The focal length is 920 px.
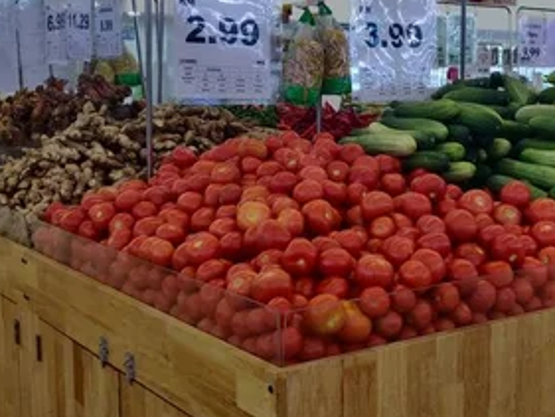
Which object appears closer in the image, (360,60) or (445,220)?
(445,220)

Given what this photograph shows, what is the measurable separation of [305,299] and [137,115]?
7.91 ft

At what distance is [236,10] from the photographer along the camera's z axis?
3.29 m

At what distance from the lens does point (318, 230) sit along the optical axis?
7.82ft

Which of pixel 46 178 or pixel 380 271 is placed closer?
pixel 380 271

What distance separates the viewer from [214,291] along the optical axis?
210 cm

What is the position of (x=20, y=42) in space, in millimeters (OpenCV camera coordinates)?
(-1499, -980, 5630)

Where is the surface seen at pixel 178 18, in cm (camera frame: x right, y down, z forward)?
(-33, -65, 321)

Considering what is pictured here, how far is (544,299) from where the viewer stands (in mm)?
2297

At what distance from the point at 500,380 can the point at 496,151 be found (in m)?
1.01

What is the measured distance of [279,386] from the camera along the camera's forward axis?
5.99ft

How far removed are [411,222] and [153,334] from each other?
738 millimetres

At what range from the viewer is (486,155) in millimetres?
2983

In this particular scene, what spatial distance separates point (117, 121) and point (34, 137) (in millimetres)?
656

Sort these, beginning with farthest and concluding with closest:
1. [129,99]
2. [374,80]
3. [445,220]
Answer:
[129,99] → [374,80] → [445,220]

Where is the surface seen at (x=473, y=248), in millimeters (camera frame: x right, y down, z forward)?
(508, 103, 2342)

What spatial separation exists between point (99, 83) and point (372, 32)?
1.57 meters

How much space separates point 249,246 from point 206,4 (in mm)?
1246

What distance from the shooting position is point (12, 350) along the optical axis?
3.32 metres

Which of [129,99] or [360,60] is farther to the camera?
[129,99]

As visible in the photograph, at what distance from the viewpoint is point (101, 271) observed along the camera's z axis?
2.63 metres

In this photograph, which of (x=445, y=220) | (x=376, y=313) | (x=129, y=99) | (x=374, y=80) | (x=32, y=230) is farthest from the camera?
(x=129, y=99)

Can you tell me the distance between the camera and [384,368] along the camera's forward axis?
197 cm
